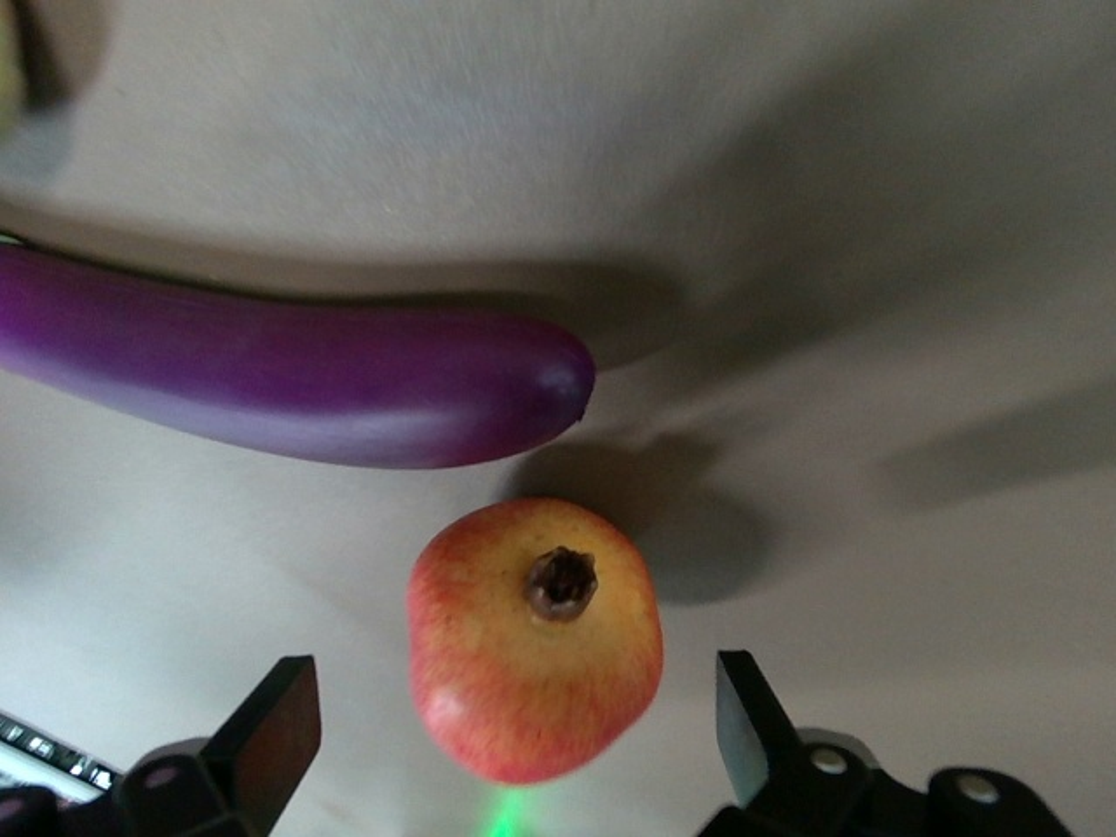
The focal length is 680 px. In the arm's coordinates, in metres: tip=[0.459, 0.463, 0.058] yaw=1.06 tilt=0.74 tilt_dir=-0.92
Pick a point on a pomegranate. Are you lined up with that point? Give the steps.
Pomegranate: pixel (536, 637)
Spot straight below the gripper: (517, 666)
Gap right in the picture ~ 0.003 m
Gap up in the picture ~ 0.004 m
Picture right, in the arm's axes = (cos(yaw), sin(yaw)) = (cos(1.06), sin(1.06)) = (0.489, 0.872)
Picture up, in the arm's axes = (-sin(yaw), cos(yaw)) = (-0.872, 0.489)
Move = gap right * picture right + gap up * picture up = 0.003 * (0.489, 0.872) + 0.004 * (-0.872, 0.489) = (-0.002, 0.005) m
Target = tip + move = (0.459, 0.463) + (-0.002, 0.005) = (0.457, 0.468) m
Distance to move = sqrt((-0.002)**2 + 0.005**2) = 0.005 m
Lined up (within 0.02 m)? 0.005 < 0.02, so yes
